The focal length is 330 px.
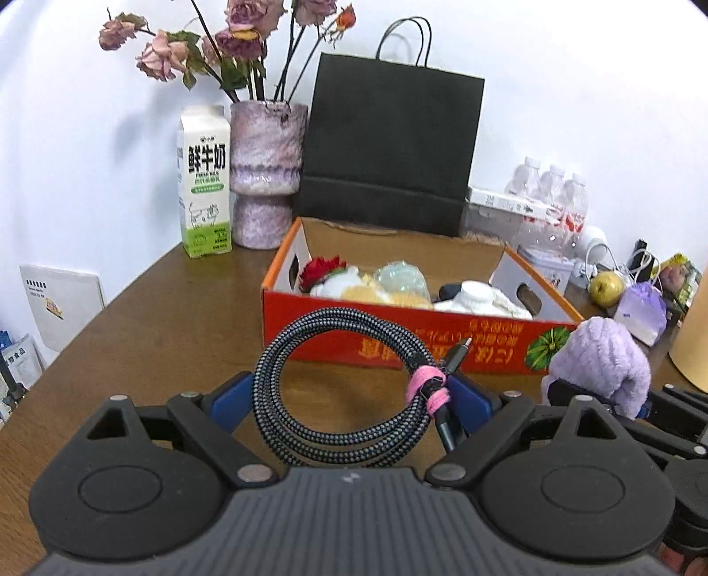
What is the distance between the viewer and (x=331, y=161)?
0.470 m

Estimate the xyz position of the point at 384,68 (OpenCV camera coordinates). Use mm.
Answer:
(48, -337, 405)

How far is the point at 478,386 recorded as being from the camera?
11.6 cm

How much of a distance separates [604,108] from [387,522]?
82.3 centimetres

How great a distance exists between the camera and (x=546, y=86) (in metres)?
0.474

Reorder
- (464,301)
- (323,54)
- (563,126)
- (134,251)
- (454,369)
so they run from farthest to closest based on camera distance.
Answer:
(134,251)
(563,126)
(323,54)
(464,301)
(454,369)

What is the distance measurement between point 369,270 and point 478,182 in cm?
29.5

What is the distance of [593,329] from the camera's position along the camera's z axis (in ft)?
0.517

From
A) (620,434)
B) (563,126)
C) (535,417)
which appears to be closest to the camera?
(620,434)

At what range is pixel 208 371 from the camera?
10.77 inches

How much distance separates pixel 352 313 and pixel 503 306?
0.243m

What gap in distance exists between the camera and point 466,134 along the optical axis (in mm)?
431

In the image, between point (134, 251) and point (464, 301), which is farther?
point (134, 251)

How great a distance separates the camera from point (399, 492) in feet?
0.177

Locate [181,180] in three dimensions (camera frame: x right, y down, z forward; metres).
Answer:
(-0.256, -0.171, 0.426)

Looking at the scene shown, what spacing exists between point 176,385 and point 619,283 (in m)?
0.697

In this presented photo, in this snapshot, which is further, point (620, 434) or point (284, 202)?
point (284, 202)

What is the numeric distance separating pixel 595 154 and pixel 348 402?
2.343 feet

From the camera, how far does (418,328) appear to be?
0.282m

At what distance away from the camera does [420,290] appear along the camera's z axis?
35.8cm

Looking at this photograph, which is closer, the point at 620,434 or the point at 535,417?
the point at 620,434

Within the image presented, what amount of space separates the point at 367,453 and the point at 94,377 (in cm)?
27.0

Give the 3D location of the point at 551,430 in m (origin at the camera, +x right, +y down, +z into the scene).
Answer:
(0.060, 0.041, 0.080)
